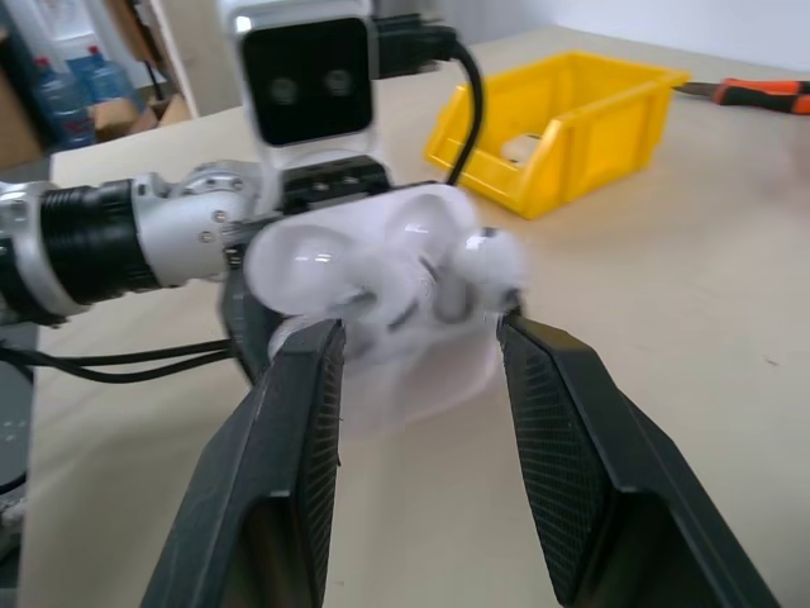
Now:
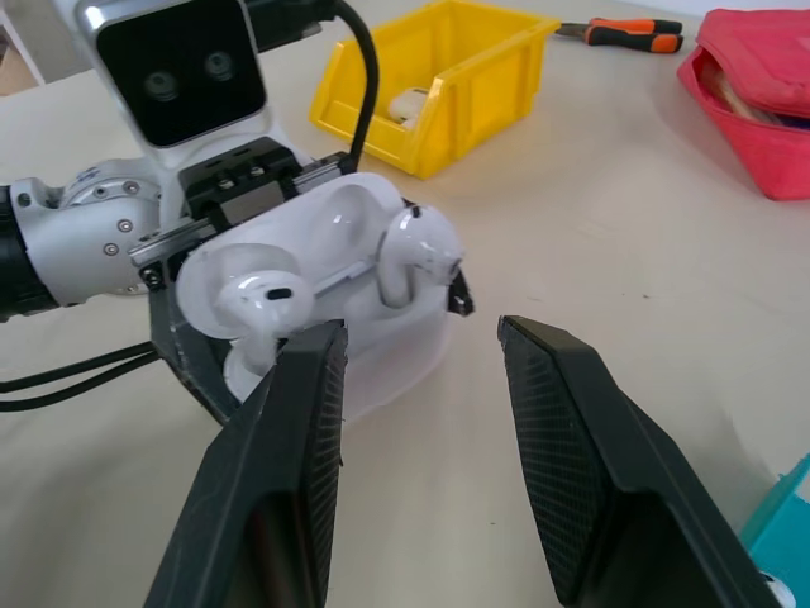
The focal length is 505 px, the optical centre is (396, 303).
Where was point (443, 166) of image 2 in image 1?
[550, 209]
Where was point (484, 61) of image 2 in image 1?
[604, 106]
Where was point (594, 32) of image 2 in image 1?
[726, 92]
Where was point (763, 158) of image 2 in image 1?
out of view
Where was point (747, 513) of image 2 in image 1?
out of view
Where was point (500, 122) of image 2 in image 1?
[615, 171]
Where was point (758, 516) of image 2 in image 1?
out of view
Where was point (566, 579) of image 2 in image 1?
on the gripper
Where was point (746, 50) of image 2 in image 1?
out of view
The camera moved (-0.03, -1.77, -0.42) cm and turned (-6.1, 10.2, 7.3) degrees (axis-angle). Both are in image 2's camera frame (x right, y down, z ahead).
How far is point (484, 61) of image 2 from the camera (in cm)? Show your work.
In image 1: (604, 106)
Lens distortion: small
Corrected for the turn = (604, 106) rotated by (6.1, -10.2, -7.3) degrees = (483, 34)
Parallax in y = 34 - 61 = -27 px
Pixels from centre = 34 - 303 = -269 px
Depth = (focal length * move down - pixels from centre * move ahead) / parallax = (505 * (-1.77) - (-269) * (-0.42)) / (-27) = (-893.85 - 112.98) / (-27) = -1006.83 / (-27) = 37.3 cm
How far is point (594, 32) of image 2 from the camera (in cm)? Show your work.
In image 1: (726, 92)
Lens distortion: small
Corrected for the turn = (726, 92) rotated by (6.1, -10.2, -7.3) degrees = (593, 14)
Parallax in y = 14 - 32 = -18 px
Pixels from centre = 14 - 303 = -289 px
Depth = (focal length * move down - pixels from centre * move ahead) / parallax = (505 * (-1.77) - (-289) * (-0.42)) / (-18) = (-893.85 - 121.38) / (-18) = -1015.23 / (-18) = 56.4 cm
